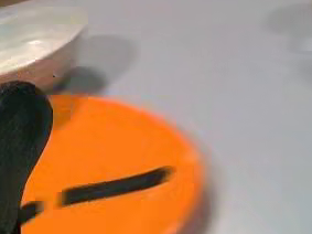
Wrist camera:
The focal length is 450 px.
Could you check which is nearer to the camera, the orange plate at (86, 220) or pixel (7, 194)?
pixel (7, 194)
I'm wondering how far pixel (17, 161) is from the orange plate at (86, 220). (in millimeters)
226
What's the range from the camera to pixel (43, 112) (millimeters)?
99
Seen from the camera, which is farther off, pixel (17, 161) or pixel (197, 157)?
pixel (197, 157)
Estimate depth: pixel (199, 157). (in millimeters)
332
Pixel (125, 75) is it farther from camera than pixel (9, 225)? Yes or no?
yes
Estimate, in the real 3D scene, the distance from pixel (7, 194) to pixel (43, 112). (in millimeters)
25
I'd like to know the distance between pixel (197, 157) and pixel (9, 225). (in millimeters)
236
